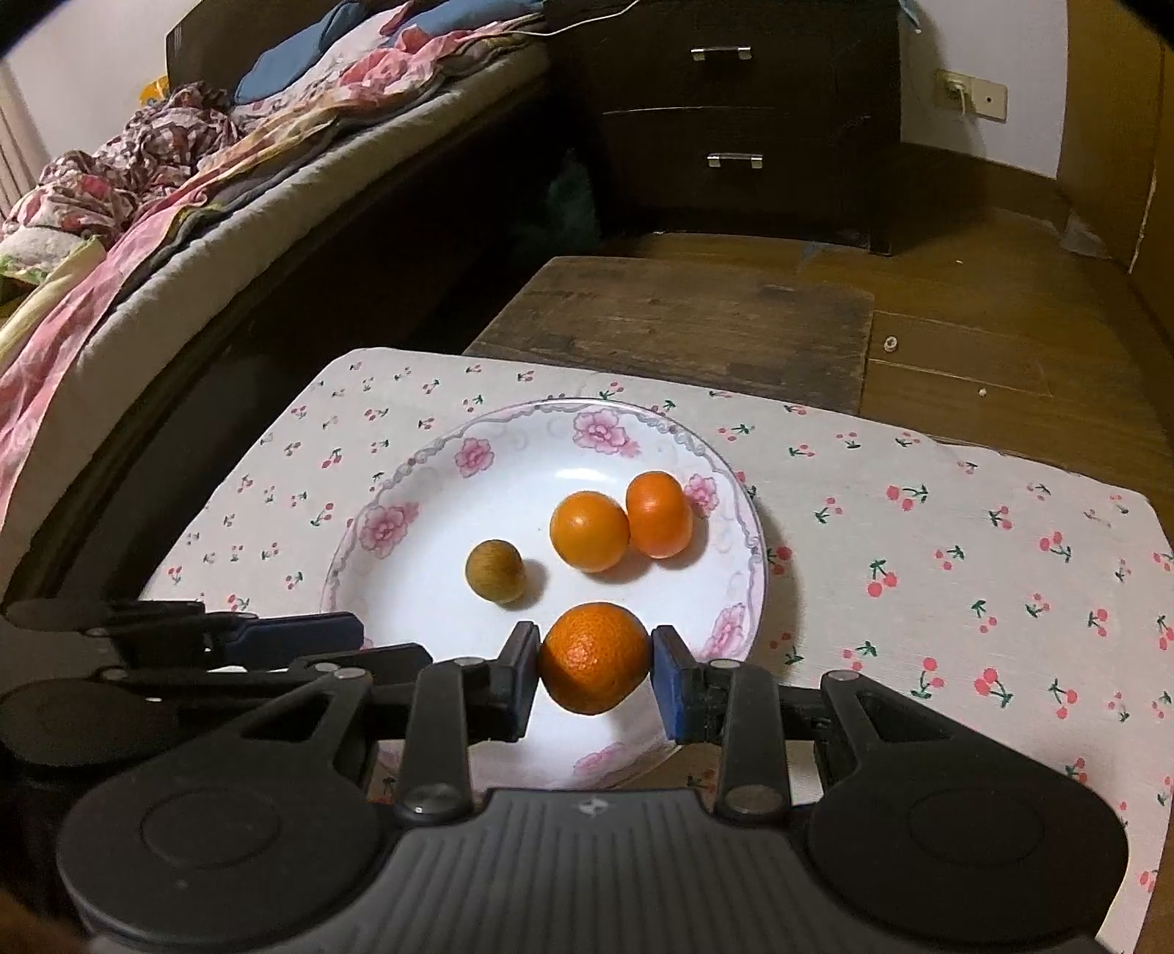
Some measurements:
**Say the cherry-print cloth at (1004, 591) is blown leftward. Does it drift toward the edge or the middle of the image?**
the middle

**If the brown round fruit at (495, 571) and the dark dresser were packed in a box in reverse order from how the photo shows them, which side would the dark dresser be on, right or left?**
left

**Moving straight from the camera at a steady speed, which of the brown round fruit at (495, 571) or the dark dresser would be reached later?**
the dark dresser

**Viewed from the camera, which direction does the dark dresser move if it trades places with the brown round fruit at (495, 571): left or right?**
left

**In a depth image where larger numbers mean farther from the camera, which would have the smaller value, the dark dresser or the brown round fruit at (495, 571)?**
the brown round fruit

**A person stands in front of the camera, facing it. Which of their hands, left or right, is nearer to the cherry-print cloth at (1004, 591)?**
left

